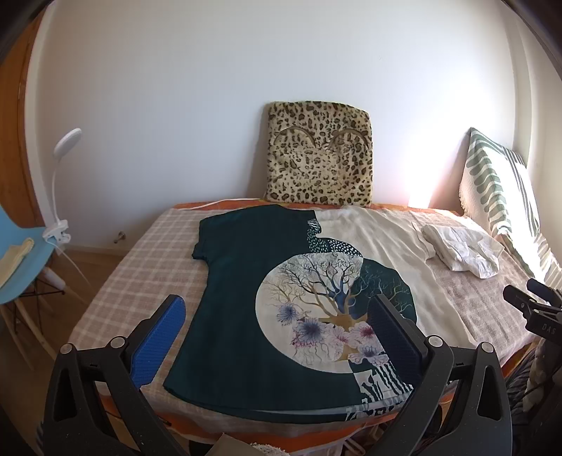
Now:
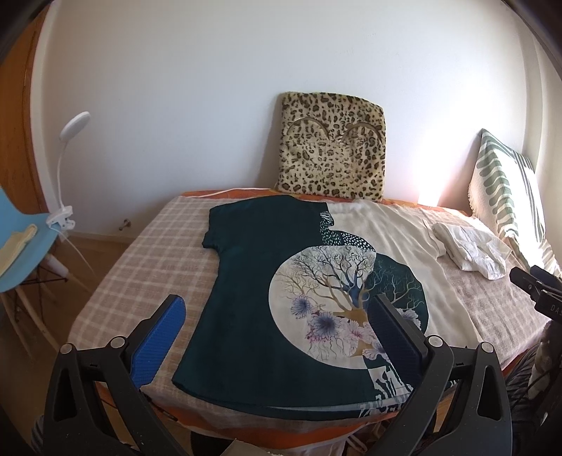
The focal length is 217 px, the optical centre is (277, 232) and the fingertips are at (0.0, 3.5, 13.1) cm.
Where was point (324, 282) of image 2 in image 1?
[310, 289]
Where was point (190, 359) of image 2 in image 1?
[180, 366]
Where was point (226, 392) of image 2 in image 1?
[214, 396]
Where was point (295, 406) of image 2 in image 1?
[281, 409]
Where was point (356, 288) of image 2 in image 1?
[342, 294]
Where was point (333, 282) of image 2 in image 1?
[319, 289]
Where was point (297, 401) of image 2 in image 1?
[283, 405]
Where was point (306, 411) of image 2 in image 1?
[291, 414]
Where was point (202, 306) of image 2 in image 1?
[192, 316]
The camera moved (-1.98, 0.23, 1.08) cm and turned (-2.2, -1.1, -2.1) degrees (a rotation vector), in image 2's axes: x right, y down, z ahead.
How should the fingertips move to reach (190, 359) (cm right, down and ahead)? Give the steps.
Same point in image 1: (180, 366)
Lens distortion: too large to triangulate
Depth ≈ 22.9 cm
Right of the camera ≈ -11.3 cm
Down from the camera ≈ 16.5 cm
From the fingertips = (right, down, depth) − fingertips = (-11.3, 16.5, 22.9) − (0.0, 3.5, 13.1) = (-11.3, 13.0, 9.8) cm
Between the fingers? no
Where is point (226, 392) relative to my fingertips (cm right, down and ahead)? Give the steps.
Same point in image 1: (214, 396)
Lens distortion: too large to triangulate
Depth ≈ 19.8 cm
Right of the camera ≈ -6.0 cm
Down from the camera ≈ 18.9 cm
From the fingertips = (right, down, depth) − fingertips = (-6.0, 18.9, 19.8) − (0.0, 3.5, 13.1) = (-6.0, 15.4, 6.7) cm
Between the fingers? no
